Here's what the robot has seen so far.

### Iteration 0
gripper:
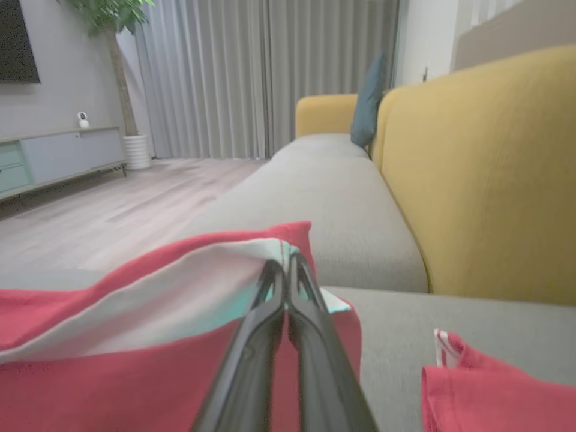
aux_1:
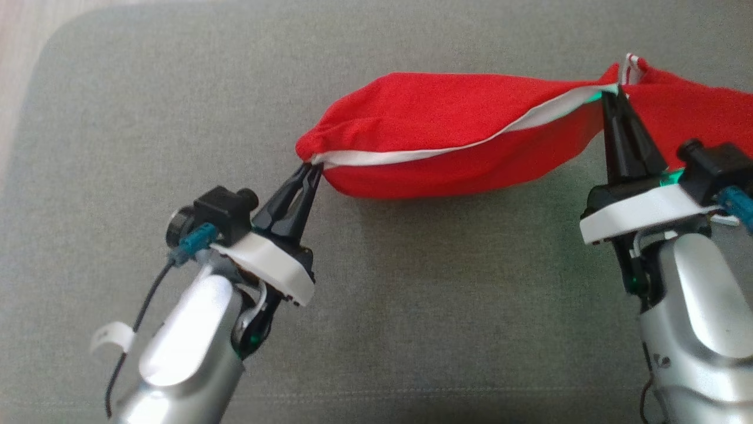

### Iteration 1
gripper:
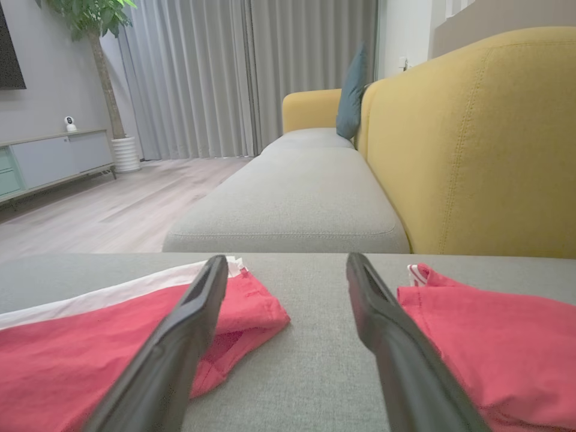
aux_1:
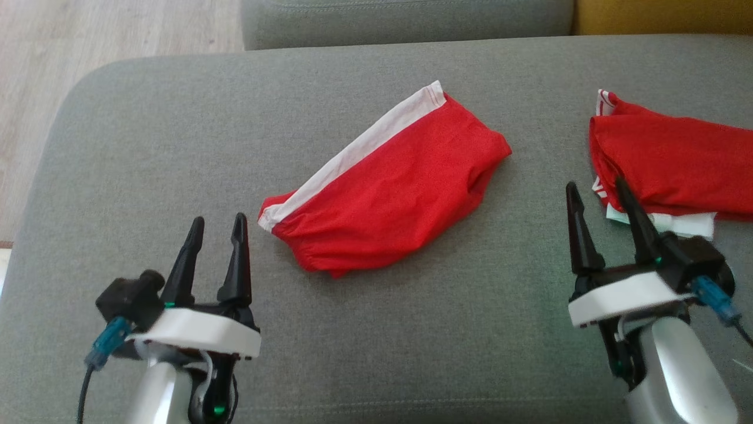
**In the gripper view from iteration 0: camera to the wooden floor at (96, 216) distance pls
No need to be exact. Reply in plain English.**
1.9 metres or so.

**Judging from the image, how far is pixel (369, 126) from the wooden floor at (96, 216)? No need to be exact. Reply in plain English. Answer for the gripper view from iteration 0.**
Roughly 1.8 metres in a straight line.

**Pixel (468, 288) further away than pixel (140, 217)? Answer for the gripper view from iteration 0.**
Nope.

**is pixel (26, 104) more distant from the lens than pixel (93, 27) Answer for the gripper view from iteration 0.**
Nope.

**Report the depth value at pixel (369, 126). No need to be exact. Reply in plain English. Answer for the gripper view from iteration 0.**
Pixel (369, 126) sits about 1.7 metres away.

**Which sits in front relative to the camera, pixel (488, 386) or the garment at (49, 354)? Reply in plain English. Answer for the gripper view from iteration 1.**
Pixel (488, 386) is closer.

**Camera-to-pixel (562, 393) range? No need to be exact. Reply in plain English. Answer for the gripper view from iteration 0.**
Roughly 0.2 metres.

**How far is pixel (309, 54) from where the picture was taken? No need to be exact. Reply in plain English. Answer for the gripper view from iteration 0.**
It's 3.4 metres away.

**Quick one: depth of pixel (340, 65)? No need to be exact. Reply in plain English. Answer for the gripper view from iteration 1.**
Maybe 3.5 metres.

